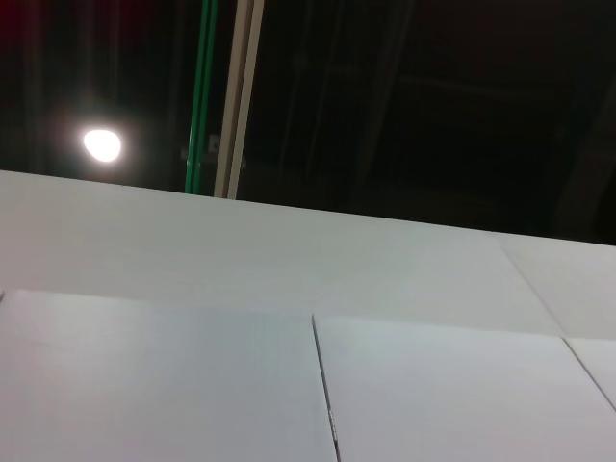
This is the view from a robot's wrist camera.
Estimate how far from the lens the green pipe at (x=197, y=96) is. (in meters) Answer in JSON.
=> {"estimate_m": 2.245}
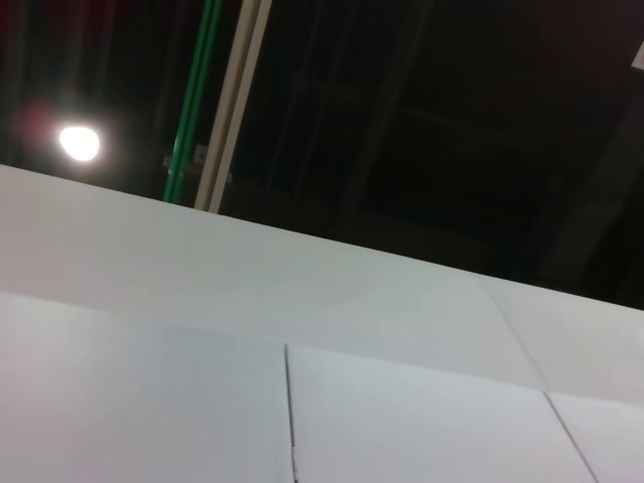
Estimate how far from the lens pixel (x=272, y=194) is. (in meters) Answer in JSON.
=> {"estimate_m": 2.457}
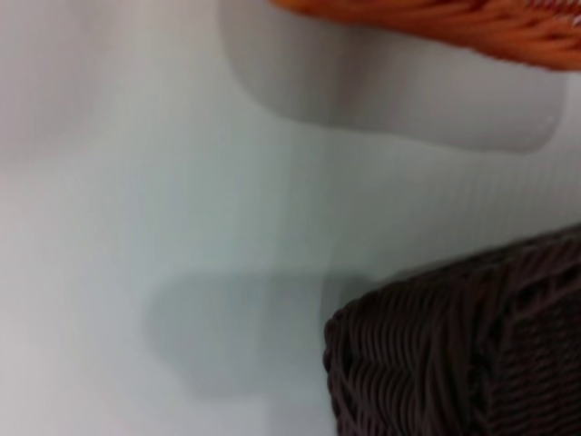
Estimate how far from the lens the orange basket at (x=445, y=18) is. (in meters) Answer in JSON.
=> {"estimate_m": 0.163}
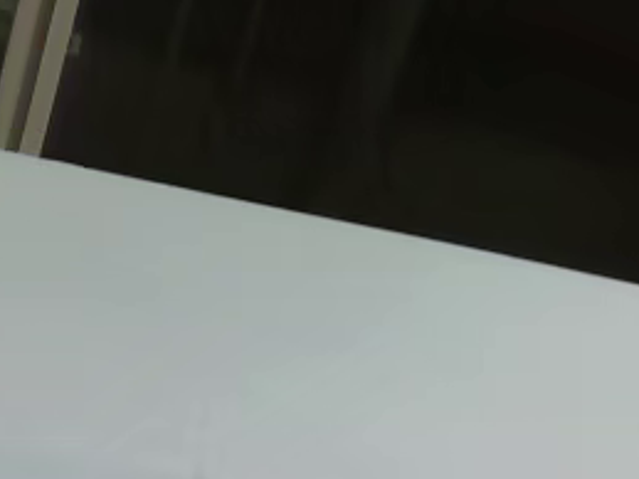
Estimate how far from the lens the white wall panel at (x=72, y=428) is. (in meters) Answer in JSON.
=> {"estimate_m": 0.862}
